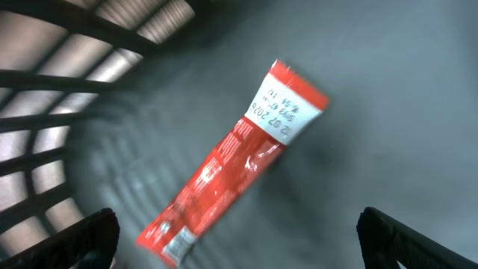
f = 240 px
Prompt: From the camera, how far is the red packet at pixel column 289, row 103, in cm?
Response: ~12.6cm

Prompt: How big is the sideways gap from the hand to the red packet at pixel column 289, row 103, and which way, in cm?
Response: right: 2.6cm

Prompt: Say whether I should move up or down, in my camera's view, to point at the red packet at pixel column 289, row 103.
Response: up

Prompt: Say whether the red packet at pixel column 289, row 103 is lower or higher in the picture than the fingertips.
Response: higher

